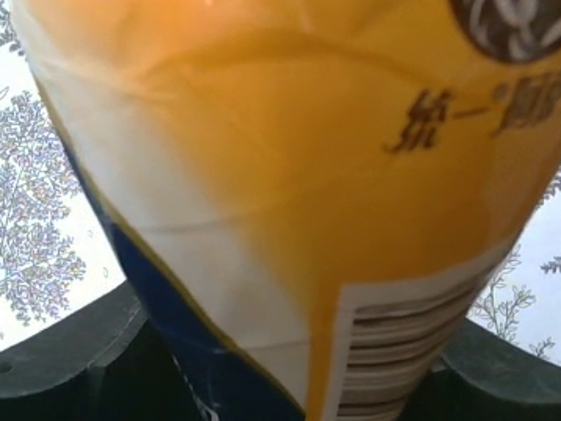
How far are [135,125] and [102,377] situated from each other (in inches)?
1.45

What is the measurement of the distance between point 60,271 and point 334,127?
11.65 inches

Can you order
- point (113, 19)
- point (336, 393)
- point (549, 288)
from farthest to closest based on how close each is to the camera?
point (549, 288), point (336, 393), point (113, 19)

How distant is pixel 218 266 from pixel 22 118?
30.0 centimetres

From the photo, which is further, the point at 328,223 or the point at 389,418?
the point at 389,418

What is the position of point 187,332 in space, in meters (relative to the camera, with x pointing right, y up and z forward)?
(-0.010, -0.013, 0.066)

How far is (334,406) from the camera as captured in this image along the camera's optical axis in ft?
0.232

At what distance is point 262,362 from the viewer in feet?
0.214

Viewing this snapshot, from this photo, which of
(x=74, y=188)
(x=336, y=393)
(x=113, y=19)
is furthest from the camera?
(x=74, y=188)

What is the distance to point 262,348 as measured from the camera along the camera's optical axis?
63 millimetres

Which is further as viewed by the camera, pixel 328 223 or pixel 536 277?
pixel 536 277

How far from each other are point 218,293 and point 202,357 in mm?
13

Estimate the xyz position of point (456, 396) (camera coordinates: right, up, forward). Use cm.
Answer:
(1.9, -2.0, 6.7)

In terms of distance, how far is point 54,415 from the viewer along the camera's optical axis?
6.3 cm

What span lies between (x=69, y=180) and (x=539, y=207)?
9.18 inches

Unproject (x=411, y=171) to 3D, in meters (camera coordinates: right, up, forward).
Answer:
(0.010, 0.003, 0.048)

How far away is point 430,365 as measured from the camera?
7.4 centimetres

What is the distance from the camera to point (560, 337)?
285mm

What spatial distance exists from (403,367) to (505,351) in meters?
0.023

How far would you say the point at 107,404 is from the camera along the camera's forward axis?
0.076m

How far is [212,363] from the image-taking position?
0.068m

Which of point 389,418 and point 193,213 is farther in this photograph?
point 389,418

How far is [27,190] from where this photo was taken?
31.9 cm
